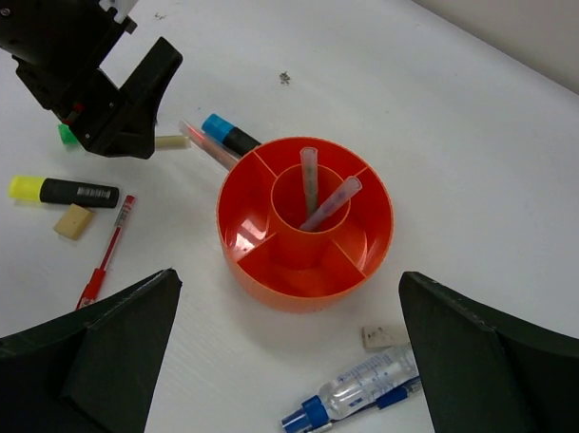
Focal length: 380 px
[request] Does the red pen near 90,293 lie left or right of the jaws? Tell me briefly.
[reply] With the gripper as reference, the red pen near 90,293 sits to the left.
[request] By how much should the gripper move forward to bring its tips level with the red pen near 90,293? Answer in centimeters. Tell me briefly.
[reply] The approach depth from the fingertips to the red pen near 90,293 is about 9.9 centimeters.
